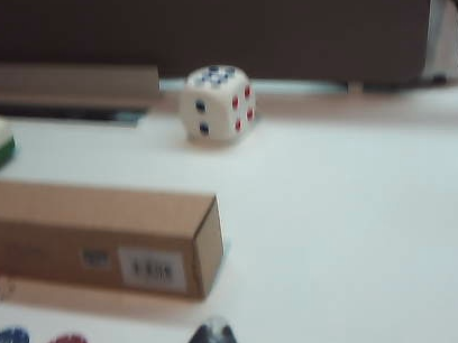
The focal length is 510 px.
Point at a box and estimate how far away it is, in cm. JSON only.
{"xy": [102, 237], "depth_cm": 44.1}
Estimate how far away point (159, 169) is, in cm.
64.9
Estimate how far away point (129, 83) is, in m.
0.843
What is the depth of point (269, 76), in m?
0.824
